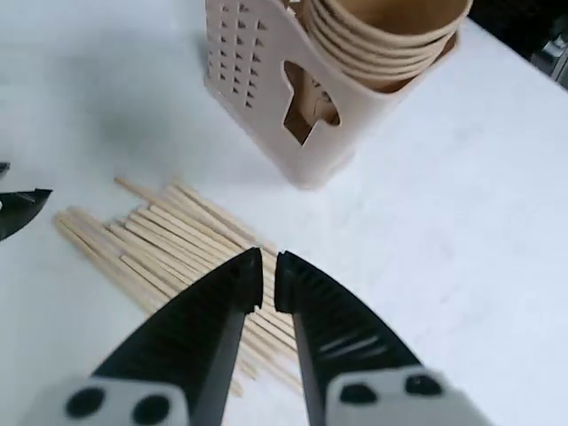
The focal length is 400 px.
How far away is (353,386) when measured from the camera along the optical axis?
0.258 ft

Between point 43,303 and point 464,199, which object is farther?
point 464,199

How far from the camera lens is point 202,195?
0.331 metres

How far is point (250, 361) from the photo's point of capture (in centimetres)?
30.5

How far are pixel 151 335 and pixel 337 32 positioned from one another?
0.526 feet

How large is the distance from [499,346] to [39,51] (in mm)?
460

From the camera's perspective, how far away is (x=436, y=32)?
0.178m

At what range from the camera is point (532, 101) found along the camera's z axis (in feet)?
1.340

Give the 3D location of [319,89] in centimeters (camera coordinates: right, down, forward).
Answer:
(2.4, -7.1, 24.1)

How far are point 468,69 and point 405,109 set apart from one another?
0.087m

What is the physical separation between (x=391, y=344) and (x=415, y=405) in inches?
0.72

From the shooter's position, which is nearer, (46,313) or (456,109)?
(46,313)

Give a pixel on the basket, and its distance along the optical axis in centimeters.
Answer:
[258,80], 27.7 centimeters

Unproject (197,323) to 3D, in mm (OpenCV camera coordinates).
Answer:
(-20, 29, 100)

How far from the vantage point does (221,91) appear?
338 millimetres

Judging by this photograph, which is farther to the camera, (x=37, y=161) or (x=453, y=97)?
(x=453, y=97)

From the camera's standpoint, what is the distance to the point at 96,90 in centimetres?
34.2

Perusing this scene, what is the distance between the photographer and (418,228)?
35.3 centimetres
